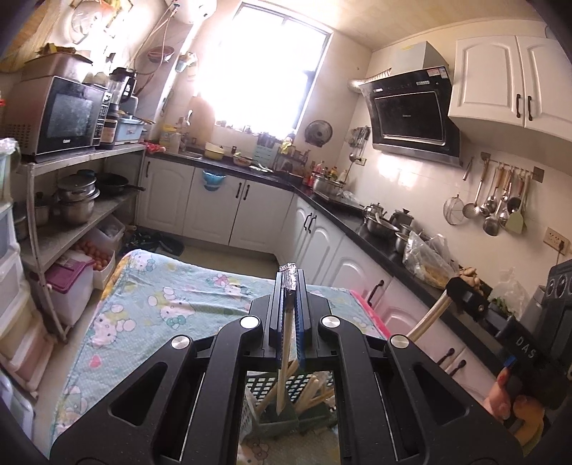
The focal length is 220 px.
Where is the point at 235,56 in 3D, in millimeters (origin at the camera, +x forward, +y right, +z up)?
(1764, -523, 1809)

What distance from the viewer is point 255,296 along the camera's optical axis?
0.60 m

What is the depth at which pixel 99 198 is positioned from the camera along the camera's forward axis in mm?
1012

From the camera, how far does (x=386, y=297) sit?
73.5cm

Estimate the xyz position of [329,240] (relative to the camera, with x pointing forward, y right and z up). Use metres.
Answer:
(1.202, 0.242, -0.068)

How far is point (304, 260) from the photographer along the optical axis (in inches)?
56.65

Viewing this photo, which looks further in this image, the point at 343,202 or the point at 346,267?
the point at 343,202

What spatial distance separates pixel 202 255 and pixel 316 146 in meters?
1.57

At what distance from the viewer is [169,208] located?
157.9 cm

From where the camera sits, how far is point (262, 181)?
1708 millimetres

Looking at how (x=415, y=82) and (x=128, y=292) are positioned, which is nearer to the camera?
(x=128, y=292)

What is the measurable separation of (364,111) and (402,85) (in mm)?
1008

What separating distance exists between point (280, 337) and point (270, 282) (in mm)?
629

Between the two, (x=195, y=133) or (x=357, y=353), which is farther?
(x=195, y=133)

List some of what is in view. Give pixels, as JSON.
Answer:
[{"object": "microwave", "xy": [61, 114]}]

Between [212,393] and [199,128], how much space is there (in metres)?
2.22

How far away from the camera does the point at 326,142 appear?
222.9cm

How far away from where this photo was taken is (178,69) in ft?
4.75
